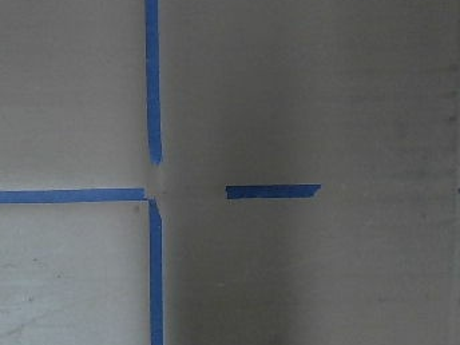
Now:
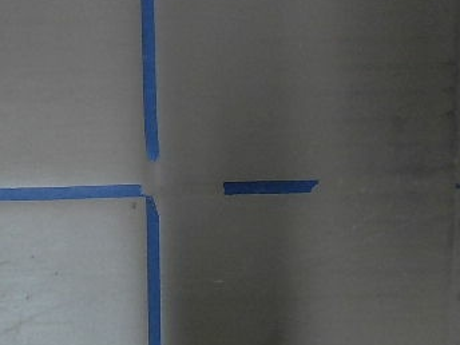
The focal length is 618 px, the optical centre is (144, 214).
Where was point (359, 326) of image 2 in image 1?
[360, 331]
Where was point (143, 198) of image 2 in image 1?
[146, 202]
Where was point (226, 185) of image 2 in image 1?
[229, 189]
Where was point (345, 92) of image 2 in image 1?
[348, 97]
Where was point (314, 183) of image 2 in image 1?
[317, 188]
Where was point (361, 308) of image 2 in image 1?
[363, 312]
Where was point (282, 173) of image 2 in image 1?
[285, 177]
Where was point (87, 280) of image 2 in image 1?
[90, 283]
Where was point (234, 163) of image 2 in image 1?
[237, 167]
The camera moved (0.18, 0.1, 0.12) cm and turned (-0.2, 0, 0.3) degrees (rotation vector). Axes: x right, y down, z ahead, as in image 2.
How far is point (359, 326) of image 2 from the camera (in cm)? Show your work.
Match in image 1: (360, 331)
Lens distortion: small
Corrected for the turn = (360, 331) rotated by (0.2, 0, -0.3) degrees = (360, 328)
Parallax in y = 328 - 326 = 2 px, too small to triangulate
Depth by eye ≈ 49.8 cm
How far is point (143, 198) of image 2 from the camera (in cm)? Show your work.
Match in image 1: (146, 202)
Lens distortion: small
Corrected for the turn = (146, 202) rotated by (0.2, 0, -0.3) degrees = (146, 200)
Parallax in x = 146 - 143 = 3 px, too small to triangulate
Depth by eye ≈ 48.6 cm
